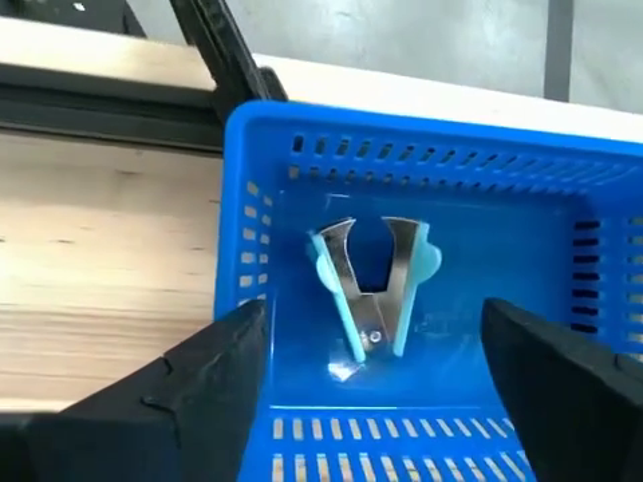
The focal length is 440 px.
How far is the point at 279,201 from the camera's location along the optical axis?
0.170 metres

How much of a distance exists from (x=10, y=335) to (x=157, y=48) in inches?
4.73

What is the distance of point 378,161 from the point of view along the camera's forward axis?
14.8cm

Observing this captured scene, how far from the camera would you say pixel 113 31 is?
17.3 cm

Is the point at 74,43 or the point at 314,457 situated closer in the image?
the point at 314,457

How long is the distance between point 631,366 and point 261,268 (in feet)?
0.376

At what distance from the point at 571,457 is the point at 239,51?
137 millimetres

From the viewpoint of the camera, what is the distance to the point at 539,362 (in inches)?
3.11

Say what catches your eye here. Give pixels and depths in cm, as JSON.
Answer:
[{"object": "blue slotted plastic bin", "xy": [575, 181], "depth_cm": 15.6}, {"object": "light-blue staple remover", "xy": [371, 316], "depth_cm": 16.5}]

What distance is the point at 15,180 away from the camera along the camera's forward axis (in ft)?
0.545

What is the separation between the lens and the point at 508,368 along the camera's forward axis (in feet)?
0.299

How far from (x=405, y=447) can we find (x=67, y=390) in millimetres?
126

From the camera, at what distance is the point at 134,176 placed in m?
0.171

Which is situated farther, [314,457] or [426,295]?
[426,295]

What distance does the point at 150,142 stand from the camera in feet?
0.544

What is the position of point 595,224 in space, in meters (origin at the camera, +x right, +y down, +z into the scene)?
(0.112, -0.007, 0.171)

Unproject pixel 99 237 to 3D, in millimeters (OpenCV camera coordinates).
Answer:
(-85, -1, 169)

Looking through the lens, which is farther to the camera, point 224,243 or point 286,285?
point 286,285
